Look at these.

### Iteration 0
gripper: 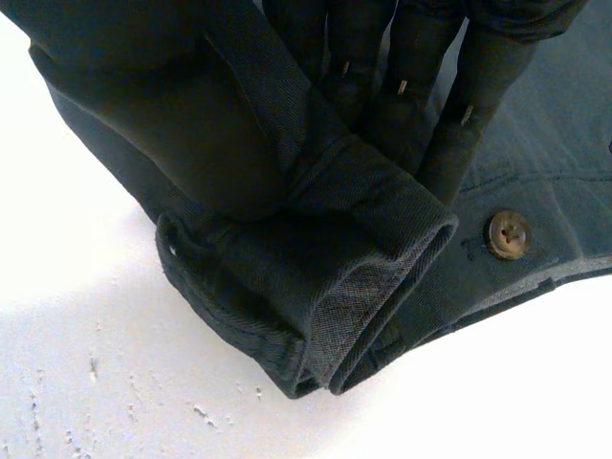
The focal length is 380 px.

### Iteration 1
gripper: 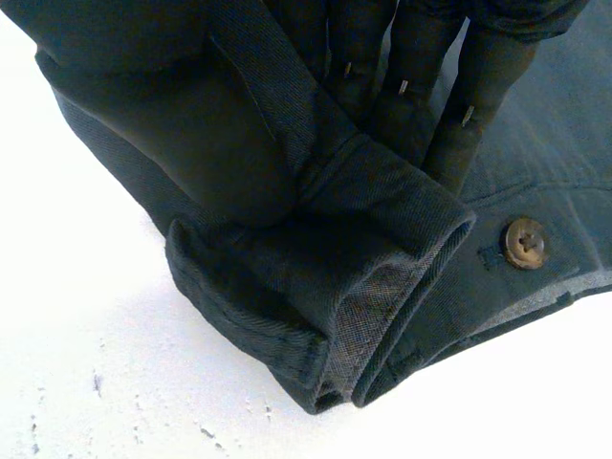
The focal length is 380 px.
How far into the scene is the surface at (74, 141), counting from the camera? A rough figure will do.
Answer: 0.10 metres
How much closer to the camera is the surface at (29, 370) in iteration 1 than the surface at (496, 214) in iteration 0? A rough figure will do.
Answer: 0.06 metres
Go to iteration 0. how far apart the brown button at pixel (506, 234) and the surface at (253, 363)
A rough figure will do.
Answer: 0.11 metres
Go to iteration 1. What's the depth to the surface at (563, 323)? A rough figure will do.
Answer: 0.14 metres
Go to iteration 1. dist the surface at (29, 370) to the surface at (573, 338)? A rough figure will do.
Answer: 0.17 metres
